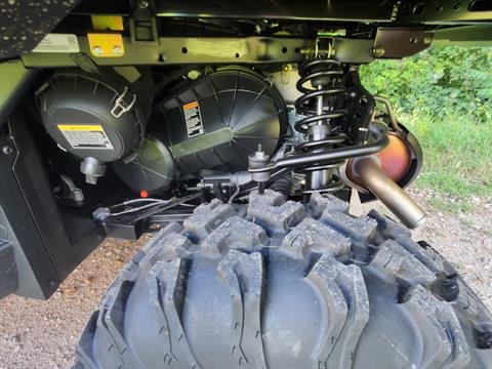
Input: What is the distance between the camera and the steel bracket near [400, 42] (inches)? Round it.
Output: About 46 inches from the camera.
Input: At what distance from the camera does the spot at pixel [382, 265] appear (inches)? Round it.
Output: About 38 inches.
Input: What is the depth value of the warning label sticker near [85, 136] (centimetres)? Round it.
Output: That's 118 centimetres.
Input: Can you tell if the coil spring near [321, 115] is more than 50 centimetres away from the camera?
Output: yep
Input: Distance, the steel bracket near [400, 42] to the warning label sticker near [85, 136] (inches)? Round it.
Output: Straight line: 28 inches.
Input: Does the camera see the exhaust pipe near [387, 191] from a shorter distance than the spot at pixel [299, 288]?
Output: nope
